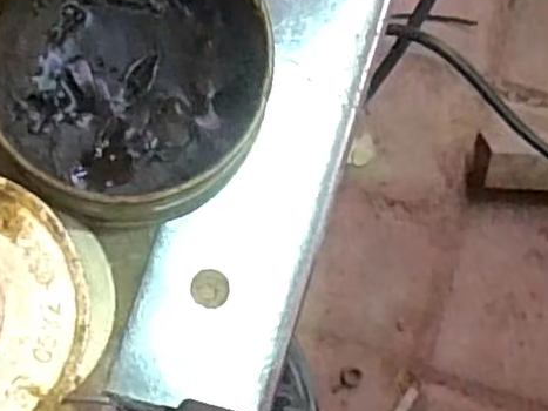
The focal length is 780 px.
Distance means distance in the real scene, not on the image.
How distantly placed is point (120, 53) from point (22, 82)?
0.02 meters

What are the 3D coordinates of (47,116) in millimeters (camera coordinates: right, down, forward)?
(-53, -21, 177)

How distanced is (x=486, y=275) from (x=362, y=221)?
88mm

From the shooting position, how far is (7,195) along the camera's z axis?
0.15 metres

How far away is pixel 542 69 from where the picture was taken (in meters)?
0.56

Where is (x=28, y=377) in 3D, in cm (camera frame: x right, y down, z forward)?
(-4.7, 3.3, 14.4)

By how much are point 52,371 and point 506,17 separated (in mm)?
484

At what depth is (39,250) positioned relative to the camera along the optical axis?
0.15m

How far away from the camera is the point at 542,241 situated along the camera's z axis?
54.5cm

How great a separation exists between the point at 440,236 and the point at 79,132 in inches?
15.46

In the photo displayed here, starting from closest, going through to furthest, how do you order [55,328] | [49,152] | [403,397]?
[55,328] < [49,152] < [403,397]

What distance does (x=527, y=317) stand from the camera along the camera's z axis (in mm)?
537

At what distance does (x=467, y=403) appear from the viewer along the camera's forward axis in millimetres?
528

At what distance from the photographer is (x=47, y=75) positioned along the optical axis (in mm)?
178

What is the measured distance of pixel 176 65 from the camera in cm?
18.5

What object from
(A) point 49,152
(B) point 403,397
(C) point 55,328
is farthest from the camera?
(B) point 403,397

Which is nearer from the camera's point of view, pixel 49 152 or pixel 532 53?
pixel 49 152

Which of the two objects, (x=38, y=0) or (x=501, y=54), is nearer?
(x=38, y=0)

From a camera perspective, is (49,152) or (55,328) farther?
(49,152)

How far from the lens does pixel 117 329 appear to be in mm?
194

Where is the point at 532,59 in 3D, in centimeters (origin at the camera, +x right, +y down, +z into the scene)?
(17.2, -9.9, 55.5)

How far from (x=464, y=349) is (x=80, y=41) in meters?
0.41

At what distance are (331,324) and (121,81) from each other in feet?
1.20
